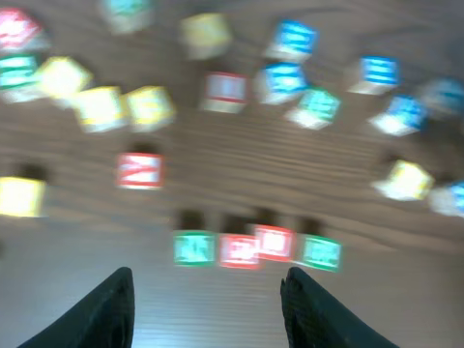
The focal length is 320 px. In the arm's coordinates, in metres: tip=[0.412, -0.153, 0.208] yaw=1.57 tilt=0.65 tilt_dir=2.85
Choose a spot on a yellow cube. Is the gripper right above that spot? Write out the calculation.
Yellow cube: at (15, 193)
Where the gripper would land: (157, 243)
Offset right in the image ≈ -0.118 m
Offset up in the image ≈ 0.042 m
Image right, in the arm's axes = (cos(yaw), sin(yaw)) = (cos(1.57), sin(1.57)) = (0.001, 1.000)
Image up, in the arm's axes = (-sin(yaw), cos(yaw)) = (-1.000, 0.001)
Move = offset right × image right + offset up × image up = -0.118 × (0.001, 1.000) + 0.042 × (-1.000, 0.001) = (-0.042, -0.118) m
Goal = tip + move = (0.412, -0.153) + (-0.042, -0.118) = (0.370, -0.271) m
Distance to move = √((-0.042)² + (-0.118)²) = 0.125 m
Lined up (within 0.02 m)? 0.125 ≥ 0.02, so no
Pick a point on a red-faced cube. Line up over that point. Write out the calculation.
Red-faced cube: at (140, 165)
Where the gripper would land: (157, 243)
Offset right in the image ≈ -0.019 m
Offset up in the image ≈ 0.069 m
Image right, in the arm's axes = (cos(yaw), sin(yaw)) = (cos(1.57), sin(1.57)) = (0.001, 1.000)
Image up, in the arm's axes = (-sin(yaw), cos(yaw)) = (-1.000, 0.001)
Move = offset right × image right + offset up × image up = -0.019 × (0.001, 1.000) + 0.069 × (-1.000, 0.001) = (-0.069, -0.019) m
Goal = tip + move = (0.412, -0.153) + (-0.069, -0.019) = (0.343, -0.172) m
Distance to move = √((-0.069)² + (-0.019)²) = 0.072 m
Lined up to begin with (within 0.02 m)? 0.072 ≥ 0.02, so no
